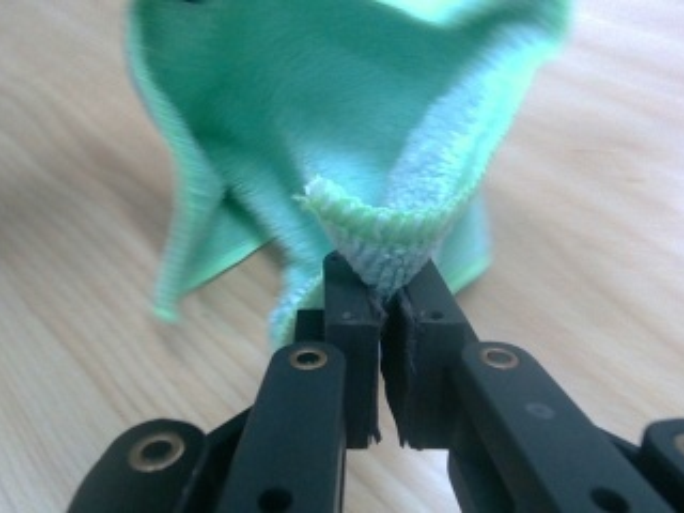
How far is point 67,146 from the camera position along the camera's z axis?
0.260 m

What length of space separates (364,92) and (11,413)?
18.5 centimetres

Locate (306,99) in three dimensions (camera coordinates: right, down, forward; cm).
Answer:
(-1.5, -6.6, 19.5)

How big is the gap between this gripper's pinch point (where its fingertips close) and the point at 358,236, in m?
0.030

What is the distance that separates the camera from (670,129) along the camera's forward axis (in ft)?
0.758

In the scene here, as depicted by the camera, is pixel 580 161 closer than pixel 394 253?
No

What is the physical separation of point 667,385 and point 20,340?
25.0 centimetres

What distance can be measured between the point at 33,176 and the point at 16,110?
0.229 feet

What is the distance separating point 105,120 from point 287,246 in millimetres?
154

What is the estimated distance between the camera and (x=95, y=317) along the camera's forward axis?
0.195 metres

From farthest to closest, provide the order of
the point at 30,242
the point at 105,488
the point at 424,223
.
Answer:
1. the point at 30,242
2. the point at 424,223
3. the point at 105,488

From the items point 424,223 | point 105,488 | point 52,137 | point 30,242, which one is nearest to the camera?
point 105,488

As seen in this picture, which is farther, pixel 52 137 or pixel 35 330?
pixel 52 137

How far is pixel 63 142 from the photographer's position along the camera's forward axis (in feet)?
0.861

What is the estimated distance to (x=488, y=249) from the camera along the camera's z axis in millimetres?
199

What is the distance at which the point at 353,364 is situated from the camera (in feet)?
0.249

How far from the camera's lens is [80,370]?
7.14 inches

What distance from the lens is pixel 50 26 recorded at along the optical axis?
34.0 centimetres

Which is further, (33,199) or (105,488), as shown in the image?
(33,199)

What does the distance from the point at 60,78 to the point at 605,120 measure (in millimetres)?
329

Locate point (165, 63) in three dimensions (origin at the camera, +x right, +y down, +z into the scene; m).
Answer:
(-0.069, -0.076, 0.180)

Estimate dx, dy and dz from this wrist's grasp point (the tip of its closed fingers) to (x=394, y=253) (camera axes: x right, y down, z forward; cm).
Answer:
(0.3, -0.7, -2.7)

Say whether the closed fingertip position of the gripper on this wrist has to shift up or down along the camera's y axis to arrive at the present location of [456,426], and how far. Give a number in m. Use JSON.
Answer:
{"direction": "down", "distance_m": 0.021}

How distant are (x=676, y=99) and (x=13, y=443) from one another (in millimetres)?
339

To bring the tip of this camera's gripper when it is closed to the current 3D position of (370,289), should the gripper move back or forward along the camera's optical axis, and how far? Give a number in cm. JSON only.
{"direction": "back", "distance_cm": 2.4}

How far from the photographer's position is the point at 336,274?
0.306ft

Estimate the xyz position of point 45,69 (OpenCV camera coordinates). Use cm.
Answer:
(-20.0, -12.6, 30.7)
